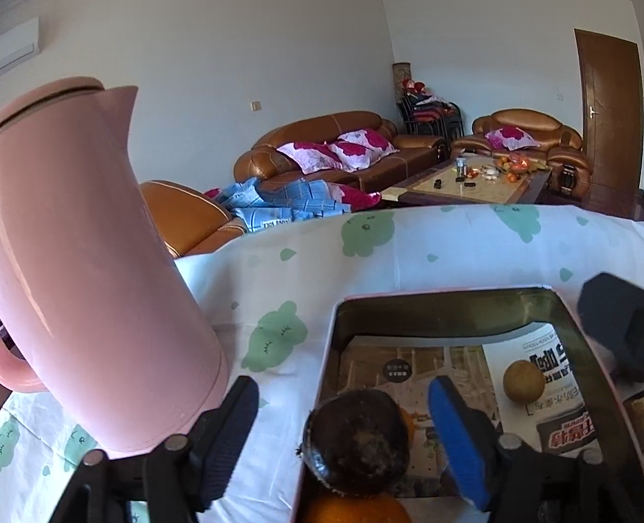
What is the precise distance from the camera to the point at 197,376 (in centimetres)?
18.3

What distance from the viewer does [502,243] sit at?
0.220 meters

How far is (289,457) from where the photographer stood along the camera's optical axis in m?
0.148

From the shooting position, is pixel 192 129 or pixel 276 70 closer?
pixel 192 129

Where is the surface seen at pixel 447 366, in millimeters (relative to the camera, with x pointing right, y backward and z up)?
(82, -181, -68)

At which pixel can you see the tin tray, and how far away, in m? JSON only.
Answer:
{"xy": [444, 305], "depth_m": 0.187}

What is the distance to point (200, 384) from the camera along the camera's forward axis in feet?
0.601

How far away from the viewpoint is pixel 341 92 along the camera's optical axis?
10.395ft

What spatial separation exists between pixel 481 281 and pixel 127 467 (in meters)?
0.242

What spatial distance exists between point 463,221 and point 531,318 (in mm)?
99

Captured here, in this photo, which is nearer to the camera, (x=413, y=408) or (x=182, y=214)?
(x=413, y=408)

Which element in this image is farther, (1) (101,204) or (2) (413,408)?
(2) (413,408)

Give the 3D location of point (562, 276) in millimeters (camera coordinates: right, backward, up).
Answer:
(198, -198, -6)

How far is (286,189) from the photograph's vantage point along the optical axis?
1434mm

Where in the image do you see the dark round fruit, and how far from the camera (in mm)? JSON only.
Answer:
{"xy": [357, 441], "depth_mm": 94}

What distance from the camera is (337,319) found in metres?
0.187

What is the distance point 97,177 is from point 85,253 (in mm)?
39

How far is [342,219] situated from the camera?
275 mm

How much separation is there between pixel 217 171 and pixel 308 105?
4.057ft
